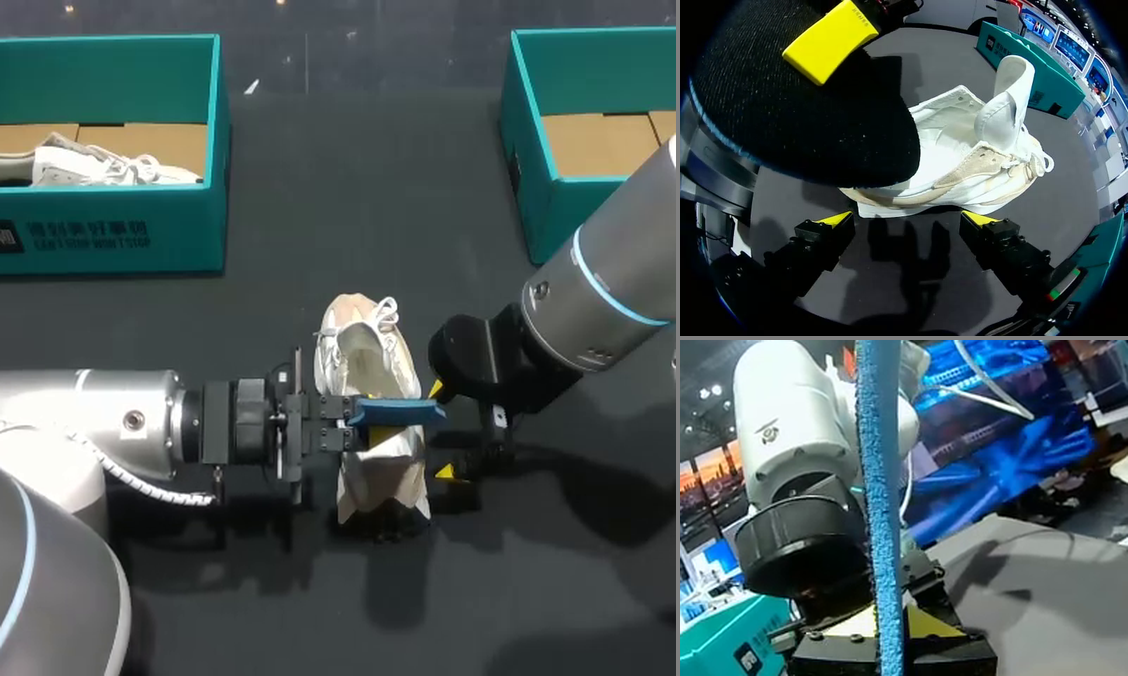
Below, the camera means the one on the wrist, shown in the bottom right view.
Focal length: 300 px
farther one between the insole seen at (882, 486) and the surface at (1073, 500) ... surface at (1073, 500)
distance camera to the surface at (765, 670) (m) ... 0.4
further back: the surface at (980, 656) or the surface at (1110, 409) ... surface at (1110, 409)
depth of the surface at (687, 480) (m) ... 5.3
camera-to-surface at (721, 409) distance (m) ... 5.2
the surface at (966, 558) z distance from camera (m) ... 0.7
